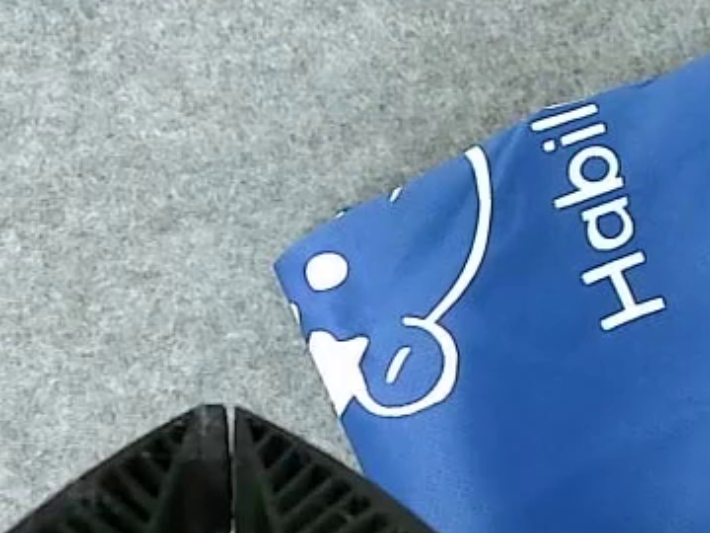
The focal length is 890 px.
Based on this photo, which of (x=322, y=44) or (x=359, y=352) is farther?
(x=322, y=44)

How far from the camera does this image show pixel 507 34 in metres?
0.281

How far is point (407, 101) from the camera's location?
276 millimetres

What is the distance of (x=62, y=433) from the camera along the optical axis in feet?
0.832

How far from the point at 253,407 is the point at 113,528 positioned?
0.501ft

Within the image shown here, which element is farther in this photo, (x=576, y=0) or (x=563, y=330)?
(x=576, y=0)

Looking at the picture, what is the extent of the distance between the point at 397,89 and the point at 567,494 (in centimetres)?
12.6

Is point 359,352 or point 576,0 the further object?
point 576,0

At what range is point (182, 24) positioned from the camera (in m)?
0.280

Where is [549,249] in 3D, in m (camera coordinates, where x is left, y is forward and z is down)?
(-0.052, 0.251, -0.004)

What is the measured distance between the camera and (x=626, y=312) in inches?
9.83

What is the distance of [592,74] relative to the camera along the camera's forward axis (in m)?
0.278

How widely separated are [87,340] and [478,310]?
0.113 metres

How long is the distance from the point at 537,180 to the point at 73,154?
0.452 ft

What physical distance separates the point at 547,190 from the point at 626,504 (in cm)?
8.5

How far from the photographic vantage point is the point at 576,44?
0.919ft

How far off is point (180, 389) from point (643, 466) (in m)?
0.127

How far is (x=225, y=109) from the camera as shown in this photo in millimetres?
275

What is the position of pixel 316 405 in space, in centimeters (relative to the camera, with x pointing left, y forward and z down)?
(1.1, 25.7, 4.0)

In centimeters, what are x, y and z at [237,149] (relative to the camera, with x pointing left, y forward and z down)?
(3.6, 27.3, -3.6)

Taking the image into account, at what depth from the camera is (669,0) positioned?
28.3 cm
